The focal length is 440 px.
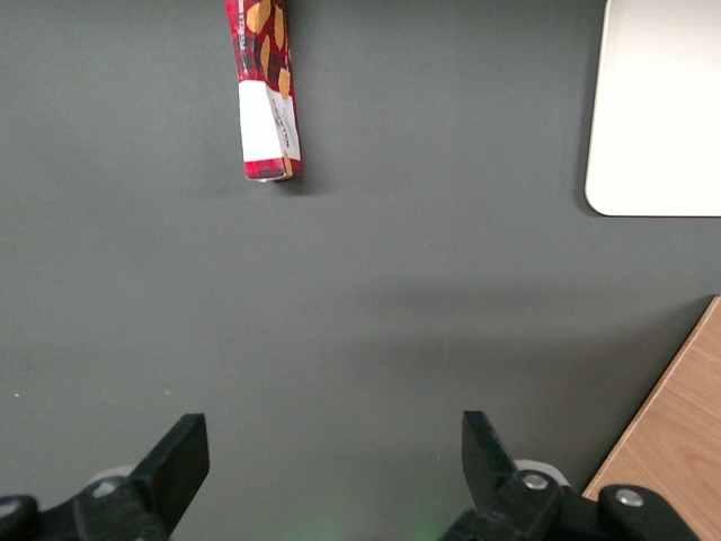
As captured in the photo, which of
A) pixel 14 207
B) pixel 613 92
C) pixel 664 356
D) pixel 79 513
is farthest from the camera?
pixel 664 356

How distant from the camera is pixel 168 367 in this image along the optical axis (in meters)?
0.587

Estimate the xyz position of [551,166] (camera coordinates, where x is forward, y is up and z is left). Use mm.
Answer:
(528, 134, -228)

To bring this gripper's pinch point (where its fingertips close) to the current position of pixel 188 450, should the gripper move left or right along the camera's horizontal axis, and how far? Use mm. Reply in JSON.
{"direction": "left", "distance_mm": 41}

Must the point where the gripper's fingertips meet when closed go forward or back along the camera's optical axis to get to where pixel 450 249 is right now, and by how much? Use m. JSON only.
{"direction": "forward", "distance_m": 0.387}

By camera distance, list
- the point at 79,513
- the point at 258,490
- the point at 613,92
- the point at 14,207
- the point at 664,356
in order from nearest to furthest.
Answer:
the point at 79,513 < the point at 613,92 < the point at 14,207 < the point at 664,356 < the point at 258,490

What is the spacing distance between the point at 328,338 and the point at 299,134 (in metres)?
0.259

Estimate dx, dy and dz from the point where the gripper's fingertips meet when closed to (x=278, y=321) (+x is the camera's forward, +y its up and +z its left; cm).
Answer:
(40.9, -0.7, 9.9)

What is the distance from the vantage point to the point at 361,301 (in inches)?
22.28

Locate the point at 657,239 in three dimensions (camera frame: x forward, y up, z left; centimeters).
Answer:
(54.7, 4.7, -37.0)

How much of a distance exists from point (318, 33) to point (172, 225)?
28.8cm

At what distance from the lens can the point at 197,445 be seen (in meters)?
0.141

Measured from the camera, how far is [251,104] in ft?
1.355

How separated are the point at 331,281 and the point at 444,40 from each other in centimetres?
31.4

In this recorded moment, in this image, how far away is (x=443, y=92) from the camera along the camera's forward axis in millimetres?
510

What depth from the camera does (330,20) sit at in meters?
0.494

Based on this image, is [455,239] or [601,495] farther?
[455,239]

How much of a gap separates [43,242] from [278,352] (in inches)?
12.88

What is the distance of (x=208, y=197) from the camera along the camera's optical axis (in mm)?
537

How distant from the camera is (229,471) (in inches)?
24.53

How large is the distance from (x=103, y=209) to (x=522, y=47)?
0.539 metres

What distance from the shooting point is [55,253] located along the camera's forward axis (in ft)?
1.810

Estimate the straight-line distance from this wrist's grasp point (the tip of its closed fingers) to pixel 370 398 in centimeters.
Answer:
44.8

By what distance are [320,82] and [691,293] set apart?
1.768 ft

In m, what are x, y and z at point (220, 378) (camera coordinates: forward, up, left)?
(0.591, -0.138, 0.194)

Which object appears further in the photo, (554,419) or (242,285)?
(554,419)
